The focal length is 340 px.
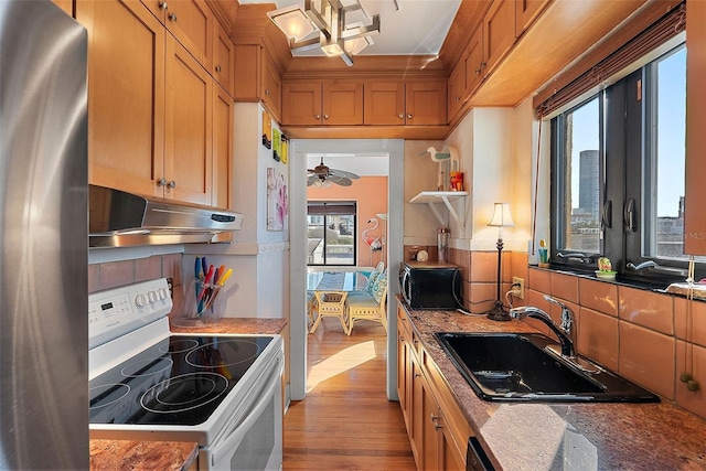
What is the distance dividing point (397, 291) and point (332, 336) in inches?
76.4

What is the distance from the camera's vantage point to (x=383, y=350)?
3.82 meters

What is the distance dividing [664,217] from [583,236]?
45 cm

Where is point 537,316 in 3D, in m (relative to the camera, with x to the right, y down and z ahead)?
(0.74, 0.32, 1.35)

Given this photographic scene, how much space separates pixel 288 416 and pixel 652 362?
2.23 metres

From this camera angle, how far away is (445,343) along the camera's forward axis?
1.45 m

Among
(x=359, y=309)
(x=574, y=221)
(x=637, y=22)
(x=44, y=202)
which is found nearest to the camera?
(x=44, y=202)

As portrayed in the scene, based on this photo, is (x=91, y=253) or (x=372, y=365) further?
(x=372, y=365)

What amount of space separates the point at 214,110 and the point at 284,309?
4.92 feet

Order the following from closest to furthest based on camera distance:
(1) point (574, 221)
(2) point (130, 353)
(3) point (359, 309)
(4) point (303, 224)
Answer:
(2) point (130, 353), (1) point (574, 221), (4) point (303, 224), (3) point (359, 309)

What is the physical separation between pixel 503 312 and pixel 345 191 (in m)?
5.24

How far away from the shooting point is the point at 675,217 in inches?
44.6

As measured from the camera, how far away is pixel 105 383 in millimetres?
1146

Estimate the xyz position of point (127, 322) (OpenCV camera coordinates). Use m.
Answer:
(-0.93, 0.36, 1.38)

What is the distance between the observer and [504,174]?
6.61 ft

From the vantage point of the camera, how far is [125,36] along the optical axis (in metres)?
1.08

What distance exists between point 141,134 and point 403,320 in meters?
1.81

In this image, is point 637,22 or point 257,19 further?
point 257,19

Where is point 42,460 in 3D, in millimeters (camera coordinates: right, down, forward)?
(-344, 250, 372)

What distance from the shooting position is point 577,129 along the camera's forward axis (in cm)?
166

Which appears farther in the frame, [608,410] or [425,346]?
[425,346]

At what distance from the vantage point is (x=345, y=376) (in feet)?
10.3

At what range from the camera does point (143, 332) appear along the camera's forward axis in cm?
148
